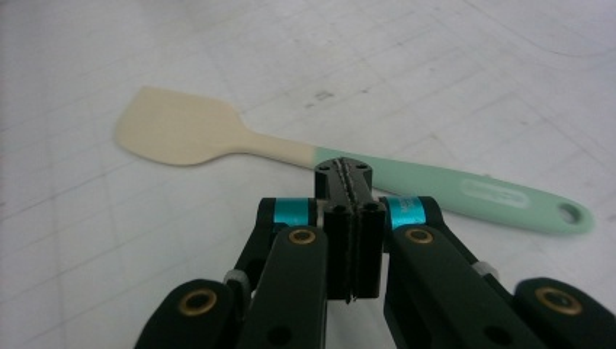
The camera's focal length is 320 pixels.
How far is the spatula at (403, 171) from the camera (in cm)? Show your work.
True size ≈ 20.9 cm
Edges: (121, 118), (583, 206)
Apparent size = √((583 - 121)² + (206 - 118)²) = 470 px
Distance = focal length · true size / apparent size = 320 · 20.9 / 470 = 14.2 cm
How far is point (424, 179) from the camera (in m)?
0.13
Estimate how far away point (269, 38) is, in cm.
18.6
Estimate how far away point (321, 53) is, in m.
0.18
